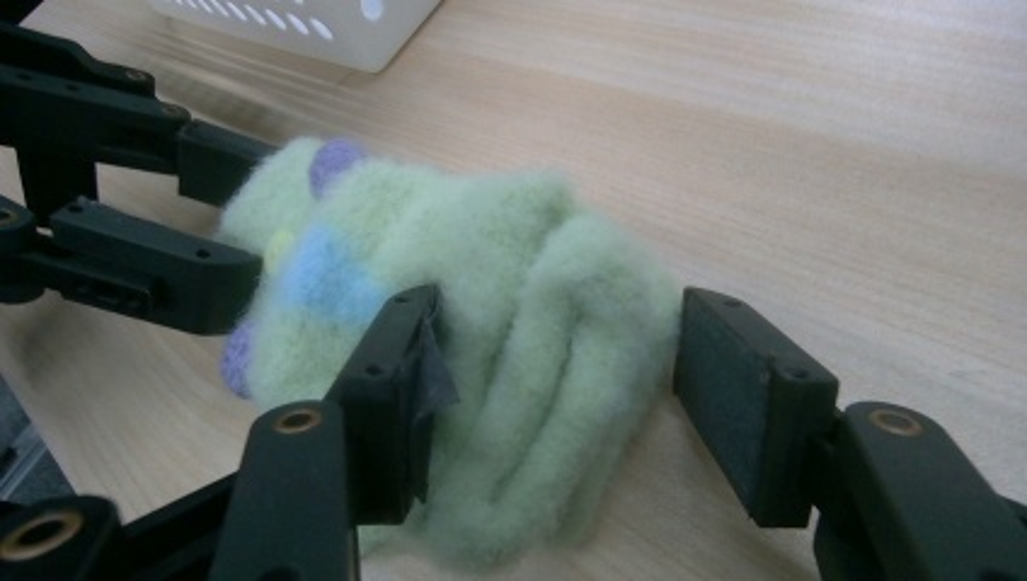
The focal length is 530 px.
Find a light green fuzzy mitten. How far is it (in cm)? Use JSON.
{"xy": [558, 296], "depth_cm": 8.8}
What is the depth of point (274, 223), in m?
0.123
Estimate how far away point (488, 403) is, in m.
0.089
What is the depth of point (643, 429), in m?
0.110
